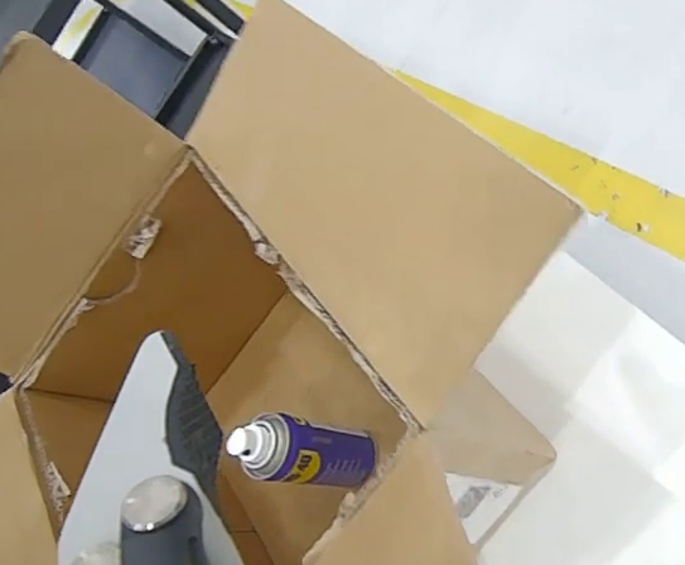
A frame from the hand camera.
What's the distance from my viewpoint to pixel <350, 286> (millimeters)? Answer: 313 mm or so.
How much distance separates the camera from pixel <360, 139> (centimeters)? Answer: The camera is 32.2 cm from pixel <360, 139>.
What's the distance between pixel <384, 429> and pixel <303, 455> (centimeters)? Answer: I'd say 7.4 cm.
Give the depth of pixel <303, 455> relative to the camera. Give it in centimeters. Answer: 40.9 cm or so.
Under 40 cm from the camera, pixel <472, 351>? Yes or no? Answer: yes
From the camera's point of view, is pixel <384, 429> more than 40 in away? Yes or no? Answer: no
